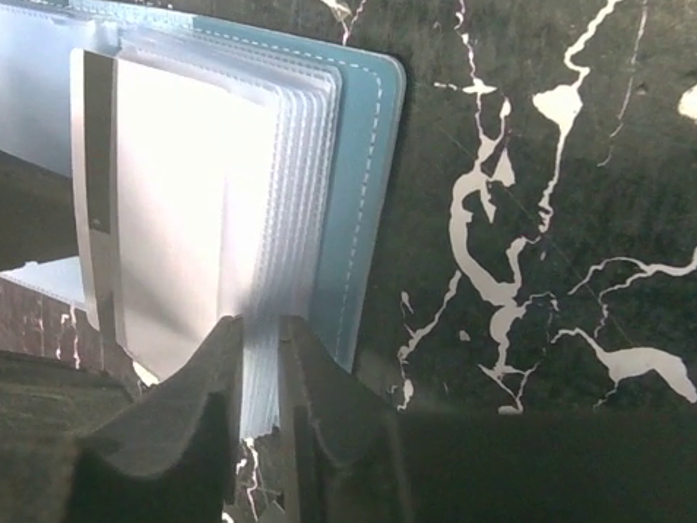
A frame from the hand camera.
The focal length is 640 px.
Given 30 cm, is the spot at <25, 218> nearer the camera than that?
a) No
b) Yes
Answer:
b
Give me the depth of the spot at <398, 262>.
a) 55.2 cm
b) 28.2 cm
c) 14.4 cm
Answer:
c
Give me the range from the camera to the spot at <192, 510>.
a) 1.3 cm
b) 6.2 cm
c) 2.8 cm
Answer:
b
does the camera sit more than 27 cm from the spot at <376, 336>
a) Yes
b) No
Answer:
b
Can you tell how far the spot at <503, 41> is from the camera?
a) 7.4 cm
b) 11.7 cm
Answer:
b
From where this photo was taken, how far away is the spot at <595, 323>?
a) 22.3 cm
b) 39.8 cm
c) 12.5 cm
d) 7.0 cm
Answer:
c
